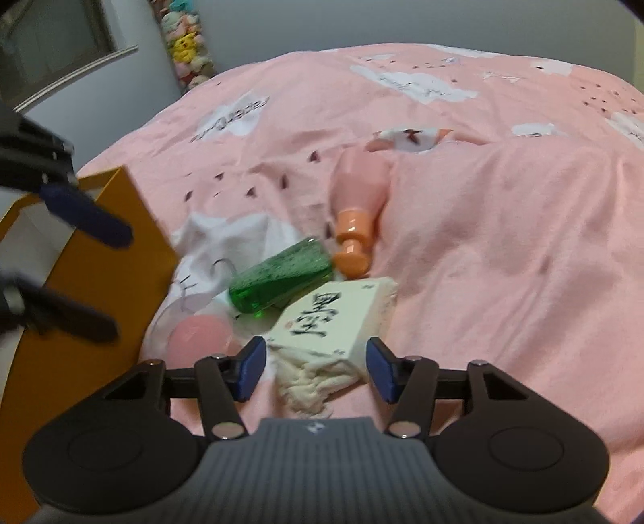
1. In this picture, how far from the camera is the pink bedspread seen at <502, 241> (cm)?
15.3
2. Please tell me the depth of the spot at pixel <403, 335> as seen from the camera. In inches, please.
6.6
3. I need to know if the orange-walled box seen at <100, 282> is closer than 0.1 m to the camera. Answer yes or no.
No.
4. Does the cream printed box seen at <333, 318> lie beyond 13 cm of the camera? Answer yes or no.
Yes.
